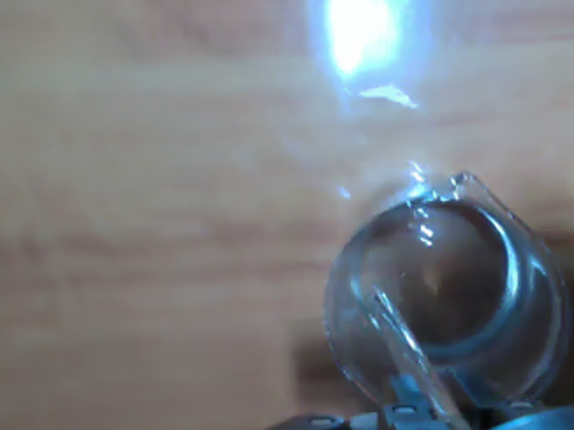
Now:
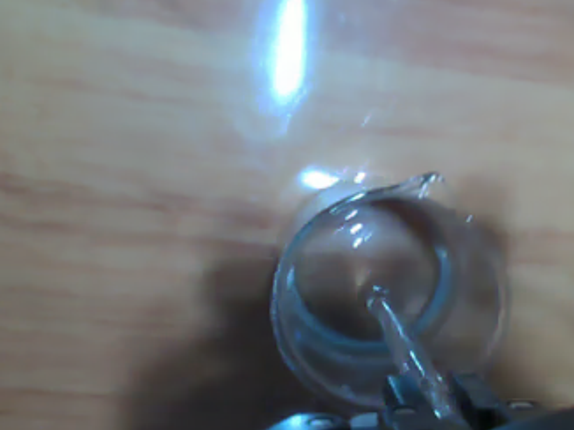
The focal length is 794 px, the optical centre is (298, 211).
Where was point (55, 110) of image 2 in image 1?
[117, 165]
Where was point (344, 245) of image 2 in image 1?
[416, 246]
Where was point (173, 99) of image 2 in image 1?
[224, 133]
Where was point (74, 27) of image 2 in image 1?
[120, 83]
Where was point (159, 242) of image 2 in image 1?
[236, 273]
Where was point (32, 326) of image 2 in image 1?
[134, 372]
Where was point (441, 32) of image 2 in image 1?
[477, 13]
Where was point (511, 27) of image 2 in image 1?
out of view
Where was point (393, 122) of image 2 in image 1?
[444, 113]
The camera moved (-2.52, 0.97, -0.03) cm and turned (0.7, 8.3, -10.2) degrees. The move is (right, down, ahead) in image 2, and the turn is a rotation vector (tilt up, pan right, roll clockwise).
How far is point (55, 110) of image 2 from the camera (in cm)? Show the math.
Match in image 1: (117, 165)
Lens distortion: small
Without the rotation = (117, 165) rotated by (-0.7, -8.3, 10.2) degrees = (3, 130)
Shift in x = 3 − 55 = -52 px
Pixels from centre = 3 − 298 = -295 px
Depth = (focal length × move right − pixels from centre × move ahead) / shift = (794 × (-2.52) − (-295) × (-0.03)) / (-52) = (-2000.88 − 8.85) / (-52) = -2009.73 / (-52) = 38.6 cm
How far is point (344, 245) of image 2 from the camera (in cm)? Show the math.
Match in image 1: (416, 246)
Lens distortion: small
Without the rotation = (416, 246) rotated by (-0.7, -8.3, 10.2) degrees = (292, 265)
Shift in x = 292 − 344 = -52 px
Pixels from centre = 292 − 298 = -6 px
Depth = (focal length × move right − pixels from centre × move ahead) / shift = (794 × (-2.52) − (-6) × (-0.03)) / (-52) = (-2000.88 − 0.18) / (-52) = -2001.06 / (-52) = 38.5 cm
